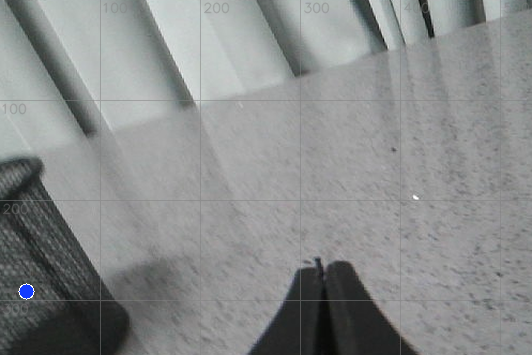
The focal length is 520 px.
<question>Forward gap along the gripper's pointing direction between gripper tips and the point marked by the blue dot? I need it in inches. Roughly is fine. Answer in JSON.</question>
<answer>{"answer_in": 4}</answer>
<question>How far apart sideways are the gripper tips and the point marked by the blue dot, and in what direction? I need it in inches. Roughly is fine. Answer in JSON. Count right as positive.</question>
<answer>{"right_in": -5}</answer>
